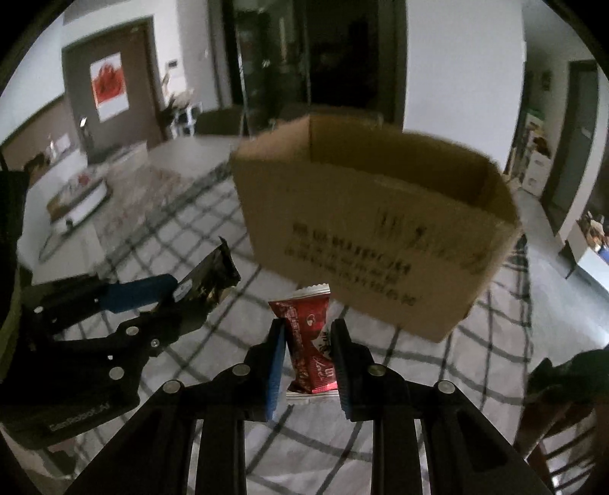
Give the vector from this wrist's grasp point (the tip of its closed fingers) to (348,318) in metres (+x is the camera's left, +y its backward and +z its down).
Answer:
(-0.041, -0.107, 0.021)

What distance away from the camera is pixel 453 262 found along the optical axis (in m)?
0.134

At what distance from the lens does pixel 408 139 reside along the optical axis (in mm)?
217

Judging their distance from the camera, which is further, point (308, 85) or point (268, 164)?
point (308, 85)

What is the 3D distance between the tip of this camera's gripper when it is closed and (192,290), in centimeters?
7.4

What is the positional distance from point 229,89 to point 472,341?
226.4 centimetres

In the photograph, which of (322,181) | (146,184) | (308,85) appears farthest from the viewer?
(308,85)

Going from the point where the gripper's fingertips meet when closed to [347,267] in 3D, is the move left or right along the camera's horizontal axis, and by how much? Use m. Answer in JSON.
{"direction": "right", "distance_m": 0.033}

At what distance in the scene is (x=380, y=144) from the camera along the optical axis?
240 mm

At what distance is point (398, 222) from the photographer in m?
0.140

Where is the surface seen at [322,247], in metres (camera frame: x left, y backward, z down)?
(-0.012, -0.199, -0.012)

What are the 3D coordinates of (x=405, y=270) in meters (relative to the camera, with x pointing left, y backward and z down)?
(-0.072, -0.163, 0.006)

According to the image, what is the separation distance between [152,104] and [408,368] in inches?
108.01

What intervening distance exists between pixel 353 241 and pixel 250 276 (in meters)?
0.156

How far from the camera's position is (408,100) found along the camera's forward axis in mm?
920

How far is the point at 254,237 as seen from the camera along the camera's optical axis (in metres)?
0.248

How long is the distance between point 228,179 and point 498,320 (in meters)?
0.556

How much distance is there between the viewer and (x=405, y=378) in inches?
7.29

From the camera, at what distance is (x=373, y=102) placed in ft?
3.909

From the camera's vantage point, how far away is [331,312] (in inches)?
9.53

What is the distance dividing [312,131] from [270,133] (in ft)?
0.263

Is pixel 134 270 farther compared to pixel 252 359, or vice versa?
pixel 134 270

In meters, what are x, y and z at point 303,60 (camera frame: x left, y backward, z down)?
(0.029, -1.120, -1.328)

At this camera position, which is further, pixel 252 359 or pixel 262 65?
pixel 262 65

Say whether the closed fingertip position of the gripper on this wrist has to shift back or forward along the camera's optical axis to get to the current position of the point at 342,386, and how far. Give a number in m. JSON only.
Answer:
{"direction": "back", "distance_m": 0.054}

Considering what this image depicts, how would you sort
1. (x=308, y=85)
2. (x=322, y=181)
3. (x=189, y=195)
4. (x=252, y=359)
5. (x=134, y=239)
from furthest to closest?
(x=308, y=85) → (x=189, y=195) → (x=134, y=239) → (x=322, y=181) → (x=252, y=359)

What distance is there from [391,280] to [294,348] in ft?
0.357
